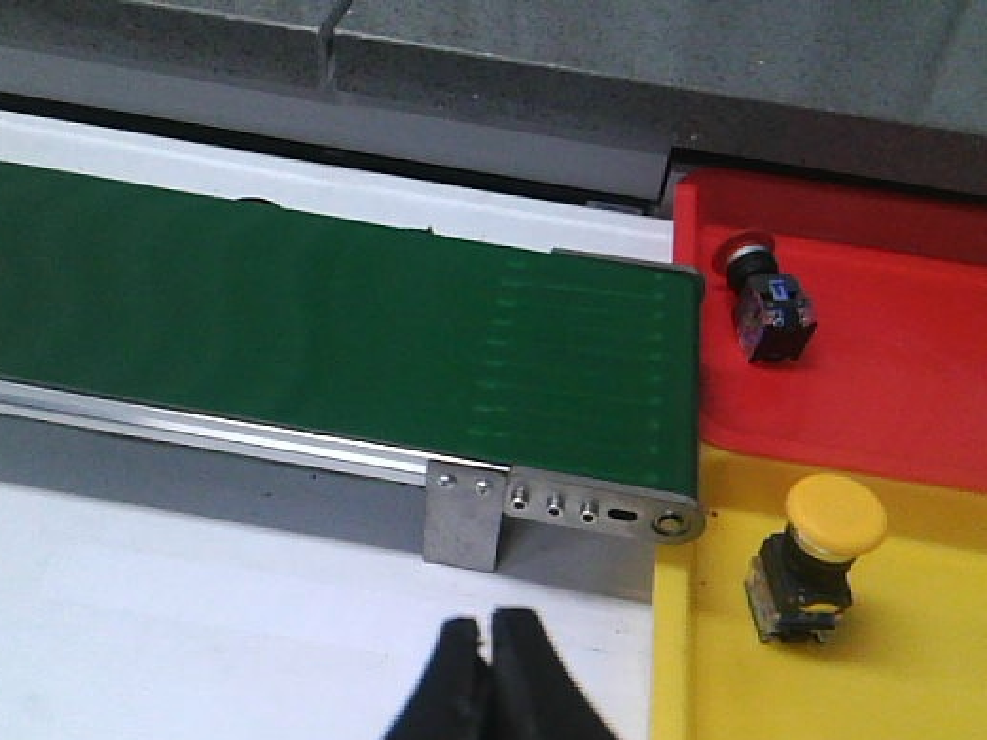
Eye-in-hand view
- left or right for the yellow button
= right
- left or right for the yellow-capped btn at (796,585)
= right
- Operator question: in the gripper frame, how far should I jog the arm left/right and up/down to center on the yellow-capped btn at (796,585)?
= right by 123 mm, down by 120 mm
